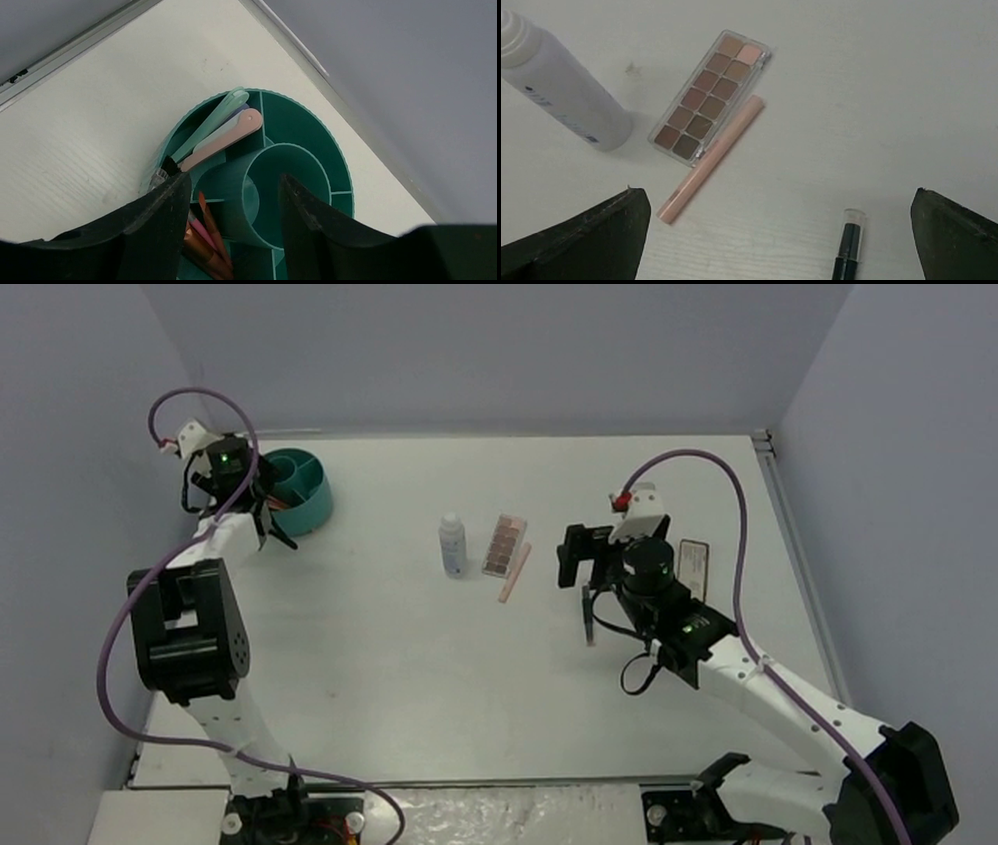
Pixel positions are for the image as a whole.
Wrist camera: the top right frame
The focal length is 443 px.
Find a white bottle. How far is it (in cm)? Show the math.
Location: (552, 84)
Endpoints: (530, 99), (573, 56)
Apparent size = sqrt((573 - 530)^2 + (99 - 56)^2) = 61 px
Physical size ≈ 4.1 cm
Depth = focal length * physical size / apparent size = 443 * 4.1 / 61 = 29.8 cm
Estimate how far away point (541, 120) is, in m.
0.414
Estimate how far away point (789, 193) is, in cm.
35.0
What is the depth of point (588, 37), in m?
0.448
